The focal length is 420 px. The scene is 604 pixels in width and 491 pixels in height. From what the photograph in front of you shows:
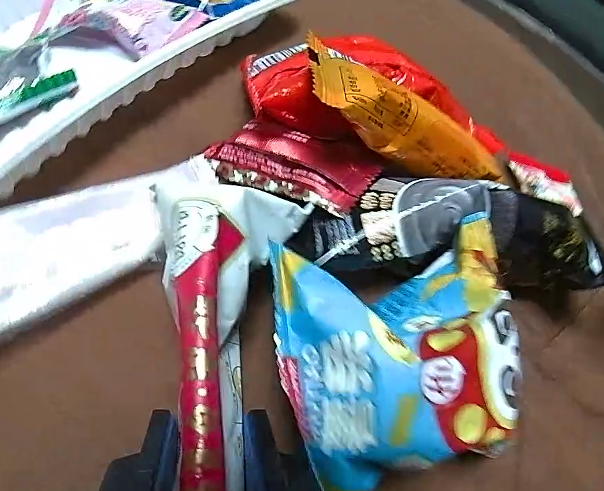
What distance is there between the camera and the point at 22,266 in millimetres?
124

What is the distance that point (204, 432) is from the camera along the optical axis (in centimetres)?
9.0

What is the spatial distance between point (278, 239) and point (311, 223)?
0.044 ft

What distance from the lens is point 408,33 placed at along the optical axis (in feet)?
0.88

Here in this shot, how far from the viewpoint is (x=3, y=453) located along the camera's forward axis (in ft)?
0.31

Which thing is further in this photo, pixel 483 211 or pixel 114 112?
pixel 114 112

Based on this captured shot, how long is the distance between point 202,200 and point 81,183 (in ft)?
0.22

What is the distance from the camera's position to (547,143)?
0.23 metres

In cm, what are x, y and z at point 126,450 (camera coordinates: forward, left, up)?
(10.6, 5.0, -6.0)

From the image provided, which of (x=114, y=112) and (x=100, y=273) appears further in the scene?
(x=114, y=112)

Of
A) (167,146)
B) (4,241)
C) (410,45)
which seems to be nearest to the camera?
(4,241)

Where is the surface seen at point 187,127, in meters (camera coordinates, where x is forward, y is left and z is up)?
(0.183, 0.050, 0.055)

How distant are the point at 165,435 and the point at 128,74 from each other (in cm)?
14.8

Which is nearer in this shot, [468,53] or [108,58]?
[108,58]

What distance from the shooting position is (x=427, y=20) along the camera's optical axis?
294 millimetres

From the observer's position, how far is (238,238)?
129 millimetres

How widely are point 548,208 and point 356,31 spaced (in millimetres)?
174

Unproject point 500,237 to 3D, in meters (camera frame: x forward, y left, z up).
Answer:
(0.143, -0.073, 0.005)

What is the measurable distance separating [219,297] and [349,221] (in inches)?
2.10

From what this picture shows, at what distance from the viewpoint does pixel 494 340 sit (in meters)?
0.11

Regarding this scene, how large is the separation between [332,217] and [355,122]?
0.03 m

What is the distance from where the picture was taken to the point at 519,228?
144 mm

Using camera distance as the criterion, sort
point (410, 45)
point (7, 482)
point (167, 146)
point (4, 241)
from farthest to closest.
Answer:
point (410, 45) → point (167, 146) → point (4, 241) → point (7, 482)
